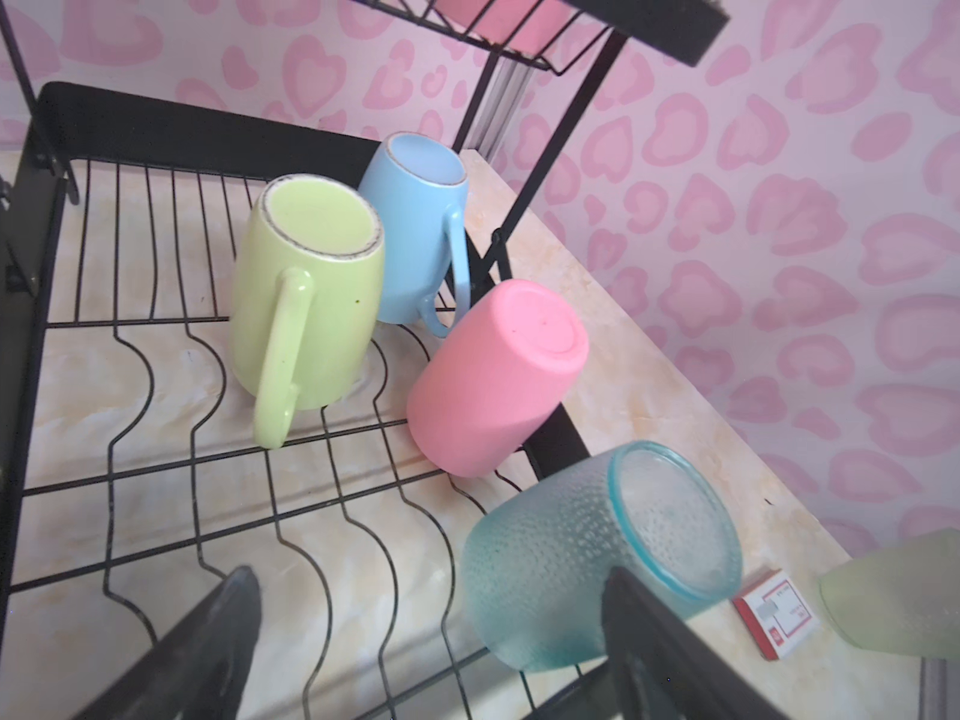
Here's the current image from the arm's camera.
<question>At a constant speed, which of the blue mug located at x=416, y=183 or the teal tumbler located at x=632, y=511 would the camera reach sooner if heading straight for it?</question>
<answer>the teal tumbler</answer>
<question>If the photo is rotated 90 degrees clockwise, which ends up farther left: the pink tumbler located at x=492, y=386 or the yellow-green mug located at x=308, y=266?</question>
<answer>the pink tumbler</answer>
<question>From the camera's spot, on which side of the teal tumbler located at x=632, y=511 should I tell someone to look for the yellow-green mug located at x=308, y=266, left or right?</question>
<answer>left</answer>
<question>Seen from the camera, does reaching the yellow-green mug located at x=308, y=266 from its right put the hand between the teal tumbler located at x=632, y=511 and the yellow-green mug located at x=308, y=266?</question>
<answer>yes</answer>
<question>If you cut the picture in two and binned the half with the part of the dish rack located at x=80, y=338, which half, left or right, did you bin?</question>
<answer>left</answer>
